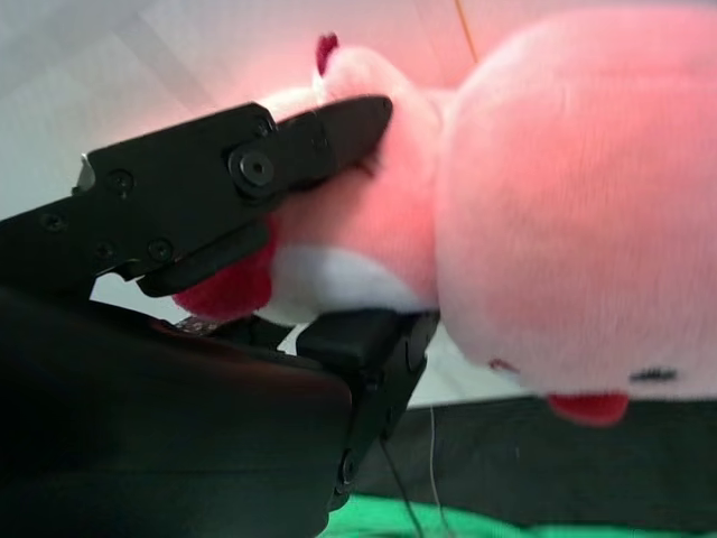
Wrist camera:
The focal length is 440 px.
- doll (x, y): (560, 214)
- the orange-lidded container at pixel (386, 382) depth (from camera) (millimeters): Orange-lidded container not visible.
